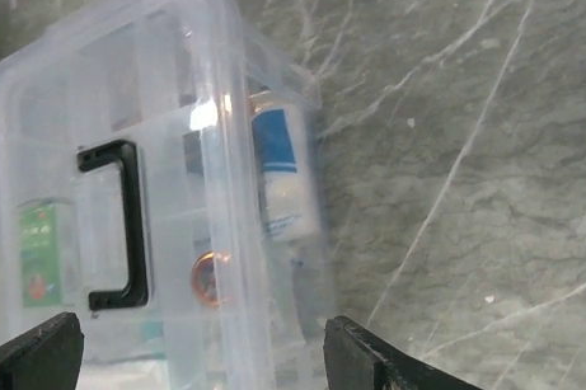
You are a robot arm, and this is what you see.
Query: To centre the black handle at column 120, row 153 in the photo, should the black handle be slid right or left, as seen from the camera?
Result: right
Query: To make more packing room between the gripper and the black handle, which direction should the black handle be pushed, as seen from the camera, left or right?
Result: left
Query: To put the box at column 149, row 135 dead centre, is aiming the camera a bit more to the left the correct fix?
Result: yes
